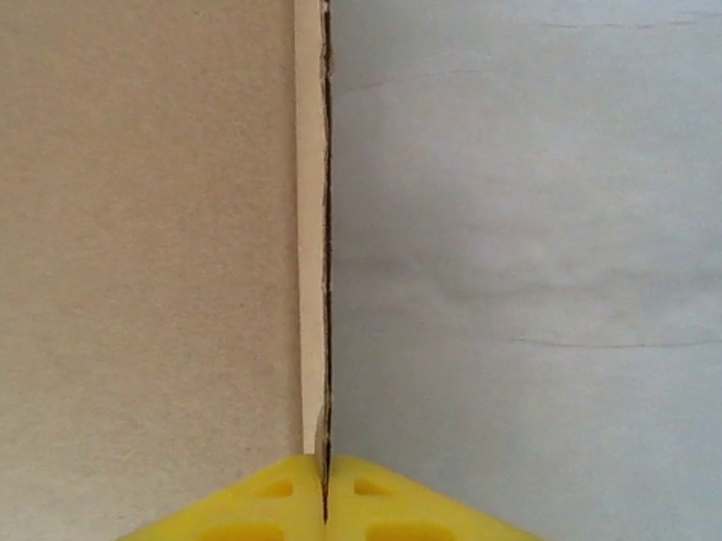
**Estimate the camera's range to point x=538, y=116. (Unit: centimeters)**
14.6 cm

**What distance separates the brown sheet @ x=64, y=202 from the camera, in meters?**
0.157 m

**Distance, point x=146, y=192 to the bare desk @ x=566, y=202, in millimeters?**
107 mm

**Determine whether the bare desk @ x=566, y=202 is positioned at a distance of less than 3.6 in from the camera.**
No

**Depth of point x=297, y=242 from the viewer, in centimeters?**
15.3 cm

